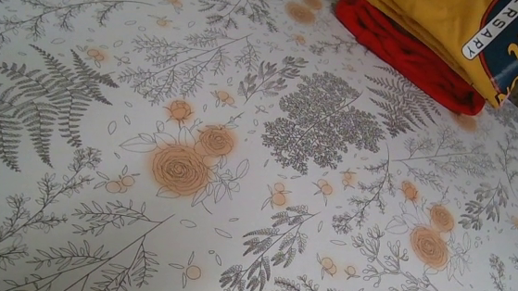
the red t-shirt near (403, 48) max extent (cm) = 21.9
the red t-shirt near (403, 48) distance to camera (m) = 0.434
